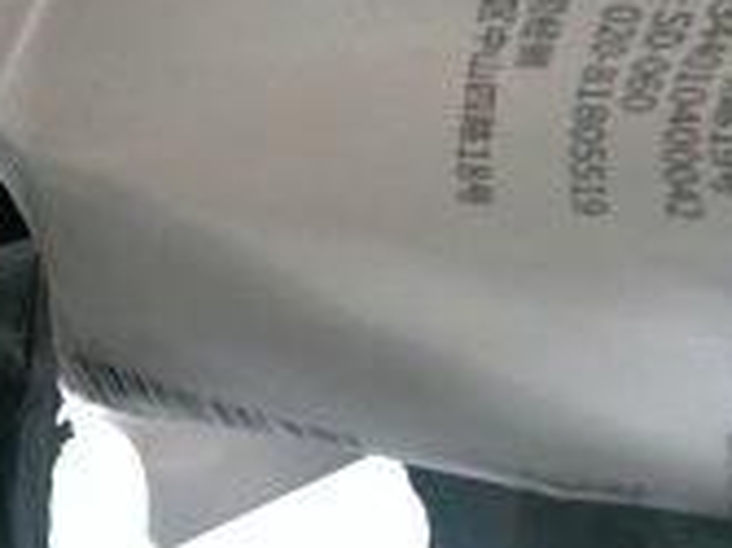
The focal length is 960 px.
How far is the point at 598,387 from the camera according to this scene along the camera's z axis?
0.071m

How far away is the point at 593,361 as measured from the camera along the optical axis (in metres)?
0.071

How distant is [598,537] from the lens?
77mm

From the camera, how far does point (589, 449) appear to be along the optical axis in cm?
7.2

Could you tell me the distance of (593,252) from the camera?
0.071 meters

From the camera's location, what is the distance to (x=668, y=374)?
0.232ft

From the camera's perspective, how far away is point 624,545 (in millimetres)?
75

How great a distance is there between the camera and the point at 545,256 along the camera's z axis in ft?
0.233

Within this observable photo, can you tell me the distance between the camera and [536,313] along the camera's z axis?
0.234 feet

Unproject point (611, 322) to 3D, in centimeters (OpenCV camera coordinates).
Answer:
(1.6, 0.3, 7.1)
